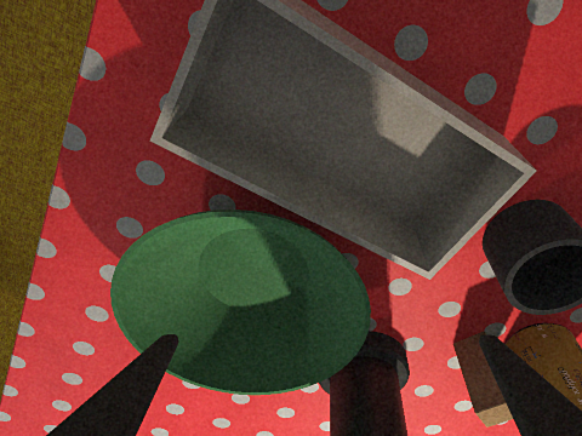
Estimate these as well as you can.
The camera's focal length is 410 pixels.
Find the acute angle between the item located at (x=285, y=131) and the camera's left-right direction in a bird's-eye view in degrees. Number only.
28
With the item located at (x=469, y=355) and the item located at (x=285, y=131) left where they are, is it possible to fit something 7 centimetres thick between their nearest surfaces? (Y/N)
Y.
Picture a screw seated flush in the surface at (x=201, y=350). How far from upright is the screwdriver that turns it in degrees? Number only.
50
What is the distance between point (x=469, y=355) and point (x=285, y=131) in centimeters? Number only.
27
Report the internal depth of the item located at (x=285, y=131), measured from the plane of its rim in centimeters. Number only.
5
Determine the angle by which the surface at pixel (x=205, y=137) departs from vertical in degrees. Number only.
0
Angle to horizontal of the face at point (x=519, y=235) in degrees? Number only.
89
